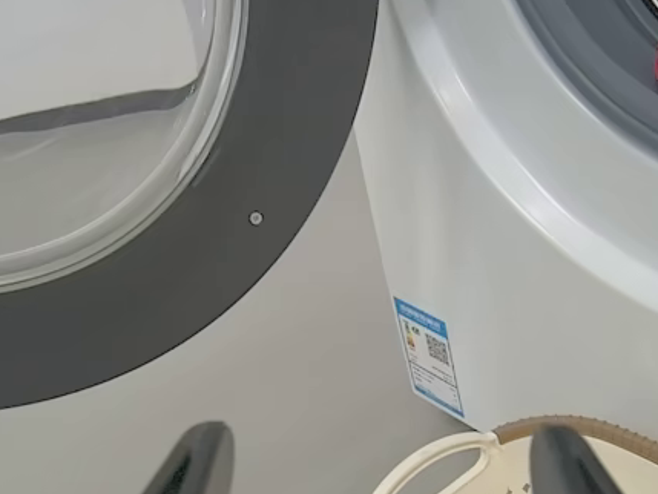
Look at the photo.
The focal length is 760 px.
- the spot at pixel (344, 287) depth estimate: 35.5 in
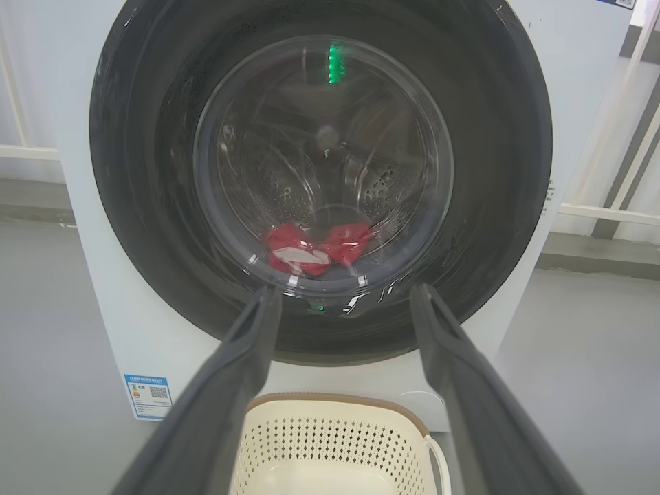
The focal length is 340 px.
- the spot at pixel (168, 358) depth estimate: 20.3 in
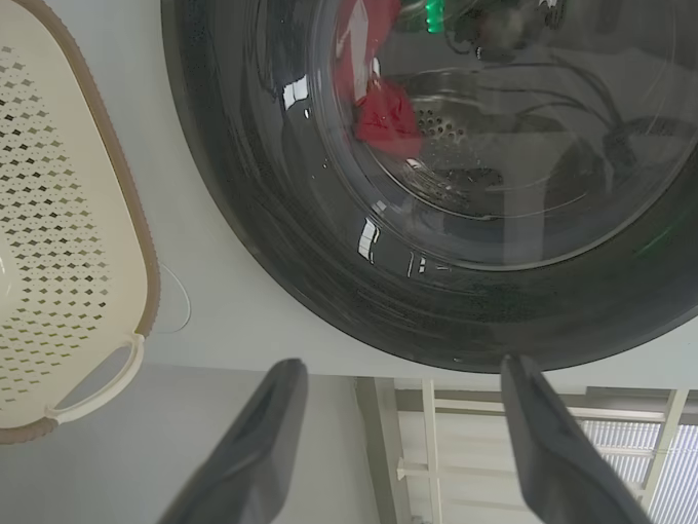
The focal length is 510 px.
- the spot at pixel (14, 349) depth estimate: 17.8 in
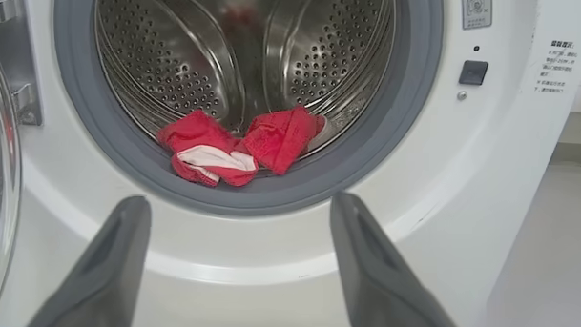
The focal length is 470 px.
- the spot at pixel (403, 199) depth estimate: 19.3 in
